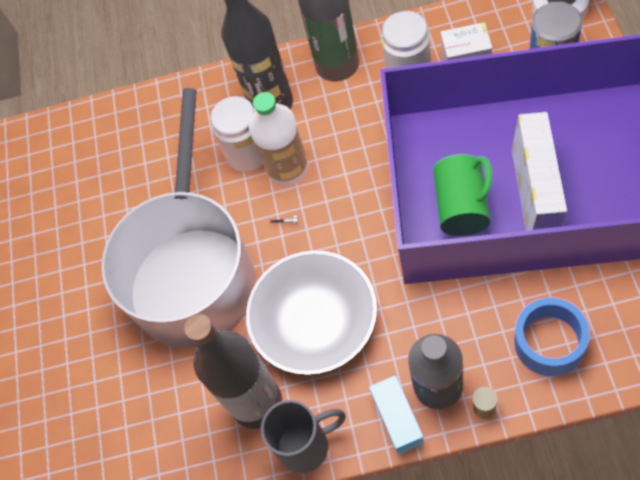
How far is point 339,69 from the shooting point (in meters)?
1.438

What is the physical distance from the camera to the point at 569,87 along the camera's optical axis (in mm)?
1371

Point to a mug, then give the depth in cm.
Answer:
(296, 431), 121.1 cm

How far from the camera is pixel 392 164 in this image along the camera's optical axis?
4.070 ft

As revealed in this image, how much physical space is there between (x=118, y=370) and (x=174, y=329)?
0.451 ft

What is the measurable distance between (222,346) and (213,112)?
45.0cm

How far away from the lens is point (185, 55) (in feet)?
8.756

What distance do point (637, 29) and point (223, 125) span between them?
1.592 meters

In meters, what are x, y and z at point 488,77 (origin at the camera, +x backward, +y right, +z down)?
(-1.338, 0.256, -0.246)

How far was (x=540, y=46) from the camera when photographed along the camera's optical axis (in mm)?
1335

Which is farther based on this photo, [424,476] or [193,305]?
[424,476]

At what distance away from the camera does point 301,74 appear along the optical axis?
1485mm

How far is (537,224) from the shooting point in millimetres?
1224

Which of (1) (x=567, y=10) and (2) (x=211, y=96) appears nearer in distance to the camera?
(1) (x=567, y=10)

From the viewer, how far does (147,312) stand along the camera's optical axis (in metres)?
1.326

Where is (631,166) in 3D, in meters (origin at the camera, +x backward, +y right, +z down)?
(-1.312, 0.463, -0.109)

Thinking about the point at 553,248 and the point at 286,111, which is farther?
the point at 286,111

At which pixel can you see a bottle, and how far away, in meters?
[232, 372], 1.047 meters

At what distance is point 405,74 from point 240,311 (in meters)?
0.430
